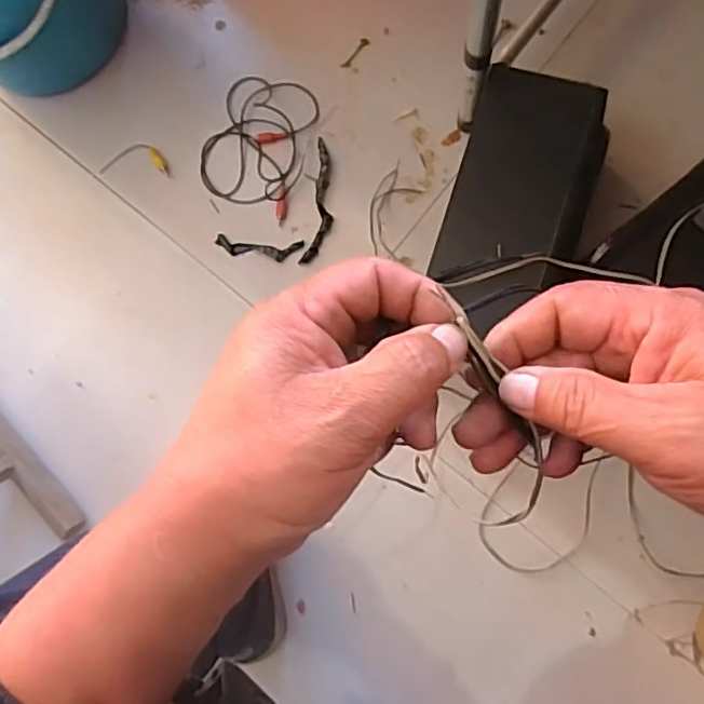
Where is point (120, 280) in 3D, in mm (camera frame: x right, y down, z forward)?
(-281, -87, 785)

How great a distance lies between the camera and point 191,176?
78.1 cm

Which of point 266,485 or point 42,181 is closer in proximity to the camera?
point 266,485

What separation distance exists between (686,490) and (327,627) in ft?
1.927

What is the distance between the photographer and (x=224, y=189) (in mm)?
779

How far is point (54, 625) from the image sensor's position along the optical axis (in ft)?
0.672

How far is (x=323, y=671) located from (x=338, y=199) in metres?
0.534

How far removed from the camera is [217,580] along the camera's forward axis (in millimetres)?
218

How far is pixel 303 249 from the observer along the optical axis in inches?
29.84

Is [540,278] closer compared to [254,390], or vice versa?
[254,390]

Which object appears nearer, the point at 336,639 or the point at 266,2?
the point at 336,639

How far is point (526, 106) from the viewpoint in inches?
25.07

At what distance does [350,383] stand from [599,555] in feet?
1.877

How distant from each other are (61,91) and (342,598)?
2.296 ft

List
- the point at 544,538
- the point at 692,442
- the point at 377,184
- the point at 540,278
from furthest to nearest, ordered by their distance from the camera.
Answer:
the point at 377,184 → the point at 544,538 → the point at 540,278 → the point at 692,442

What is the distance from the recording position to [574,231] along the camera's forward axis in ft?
2.050

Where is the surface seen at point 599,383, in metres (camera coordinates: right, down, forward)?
(0.086, 0.011, 0.224)

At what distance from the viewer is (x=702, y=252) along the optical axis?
0.589 metres

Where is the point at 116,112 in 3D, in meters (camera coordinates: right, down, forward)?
(-0.292, -0.296, 0.803)

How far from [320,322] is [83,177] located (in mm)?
677

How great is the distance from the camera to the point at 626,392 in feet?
0.715

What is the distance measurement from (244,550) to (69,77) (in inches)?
30.42

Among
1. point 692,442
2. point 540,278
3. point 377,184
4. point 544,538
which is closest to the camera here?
point 692,442
